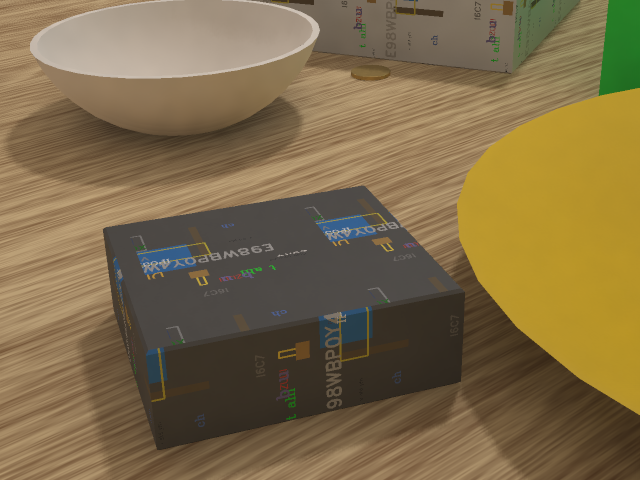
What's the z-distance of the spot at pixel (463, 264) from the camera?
That's 32.1 cm.
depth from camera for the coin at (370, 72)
49.0 cm or so.
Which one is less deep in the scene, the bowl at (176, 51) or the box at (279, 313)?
The box, by the look of it.
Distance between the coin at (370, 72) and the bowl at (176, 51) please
Around 9.3 cm.
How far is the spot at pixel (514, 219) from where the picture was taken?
I'd estimate 30.6 cm.
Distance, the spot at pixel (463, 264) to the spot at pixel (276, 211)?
Estimated: 6.6 cm.
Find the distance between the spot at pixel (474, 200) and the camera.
Estimated at 30.6 cm.
